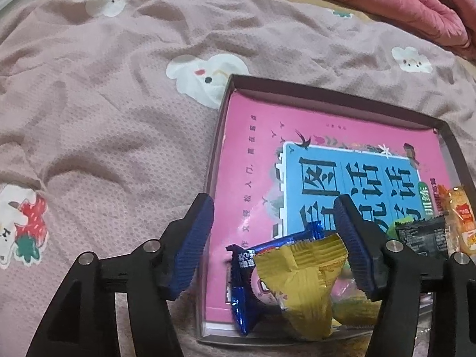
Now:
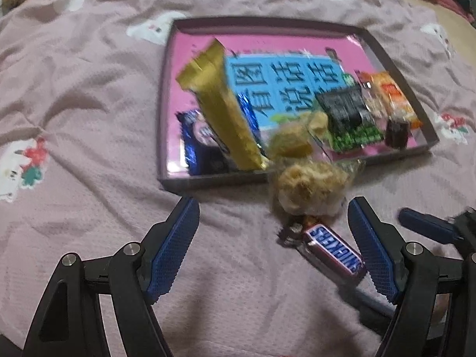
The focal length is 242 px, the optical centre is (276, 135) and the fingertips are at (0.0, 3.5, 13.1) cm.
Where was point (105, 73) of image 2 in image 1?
[128, 136]
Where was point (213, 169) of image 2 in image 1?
[265, 326]
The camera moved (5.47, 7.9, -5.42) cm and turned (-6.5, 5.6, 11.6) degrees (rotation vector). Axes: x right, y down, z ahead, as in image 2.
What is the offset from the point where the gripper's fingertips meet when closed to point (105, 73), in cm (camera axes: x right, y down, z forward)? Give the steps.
Same point in image 1: (128, 136)
Lens distortion: too large to triangulate
Depth ≈ 21.8 cm
Right of the camera ≈ -19.5 cm
Down from the camera ≈ -7.1 cm
Offset = (right, down, depth) - fingertips = (-19.5, -7.1, 21.8) - (0.0, 3.5, 13.1) = (-19.5, -10.6, 8.7) cm
Between the fingers? no
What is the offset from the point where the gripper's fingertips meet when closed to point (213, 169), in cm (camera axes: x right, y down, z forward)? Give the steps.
Same point in image 1: (265, 326)
Lens distortion: too large to triangulate
Depth ≈ 18.5 cm
Right of the camera = (x - centre x) · depth / focal length = (213 - 276) · 18.5 / 242 = -4.8 cm
Down from the camera = (y - centre y) · depth / focal length = (169 - 135) · 18.5 / 242 = 2.6 cm
Offset = (right, down, depth) - fingertips = (-4.8, 2.6, 18.5) - (0.0, 3.5, 13.1) = (-4.8, -0.9, 5.4) cm
Between the fingers? no
